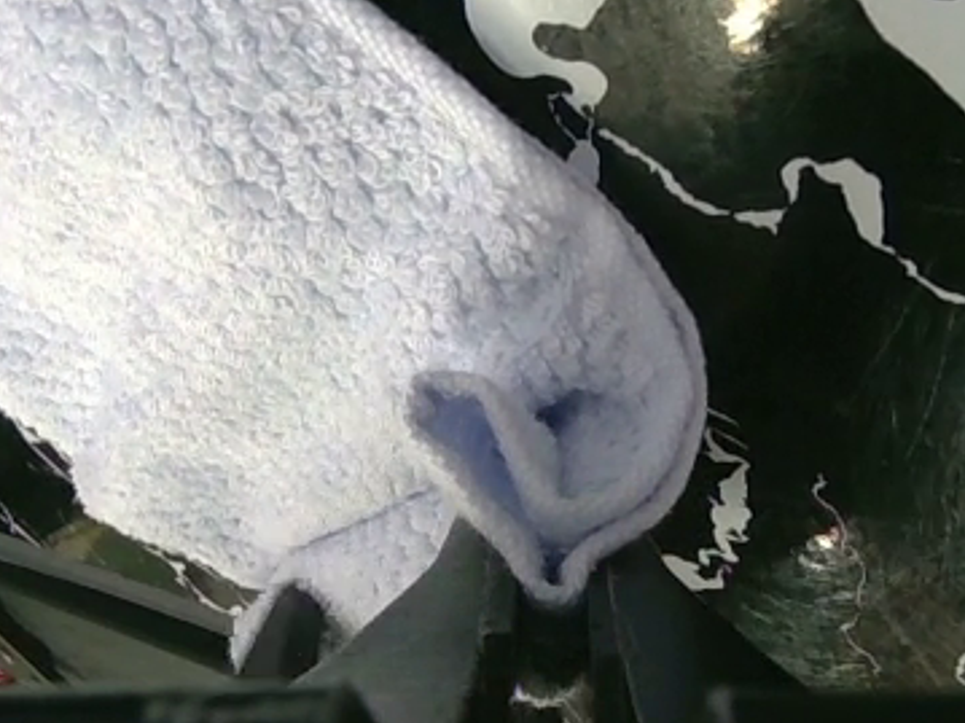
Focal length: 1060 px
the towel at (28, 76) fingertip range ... 3 inches
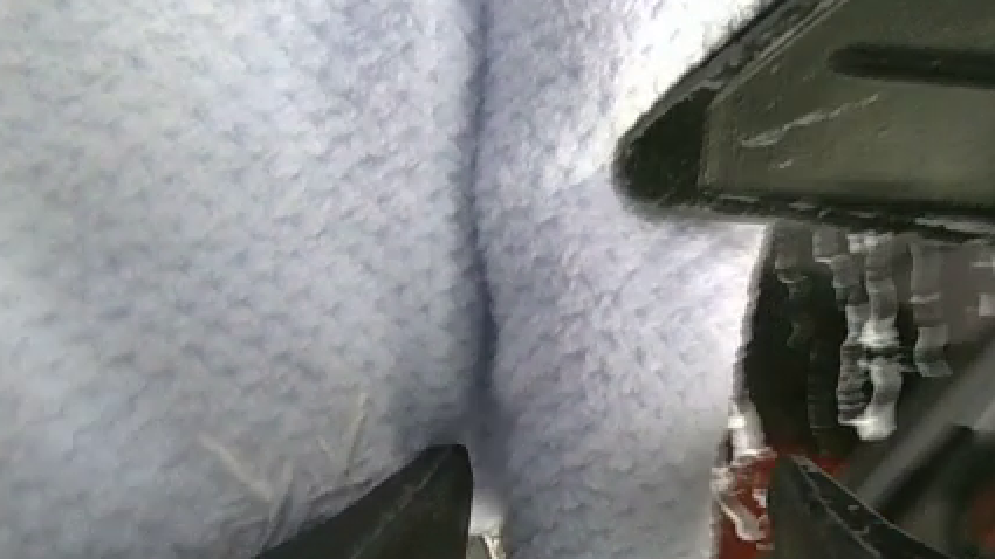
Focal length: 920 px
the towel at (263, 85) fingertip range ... 3 inches
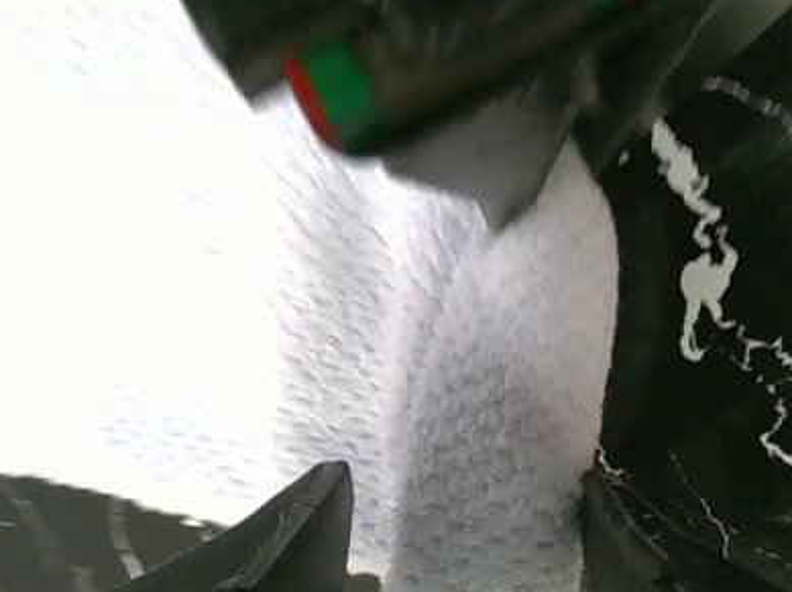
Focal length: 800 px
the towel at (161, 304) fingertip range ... 4 inches
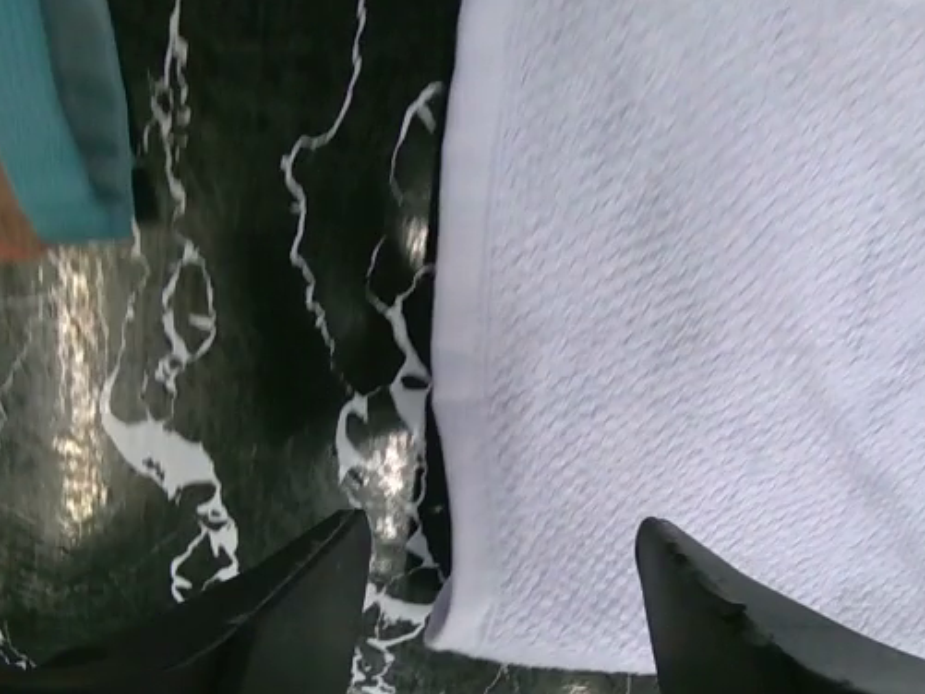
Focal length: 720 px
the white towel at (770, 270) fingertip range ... 5 inches
